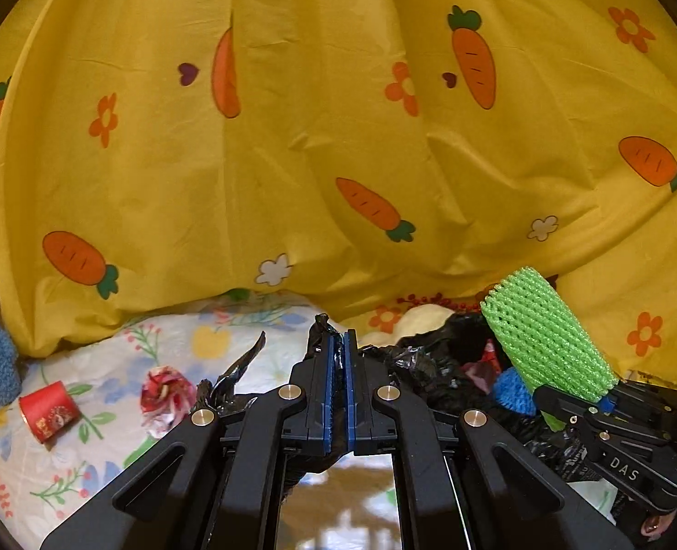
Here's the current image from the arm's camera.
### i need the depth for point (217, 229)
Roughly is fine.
roughly 35 centimeters

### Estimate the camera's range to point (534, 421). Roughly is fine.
roughly 21 centimeters

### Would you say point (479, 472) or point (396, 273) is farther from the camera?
point (396, 273)

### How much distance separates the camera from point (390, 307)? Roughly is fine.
roughly 65 centimeters

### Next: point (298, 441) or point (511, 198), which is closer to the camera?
point (298, 441)

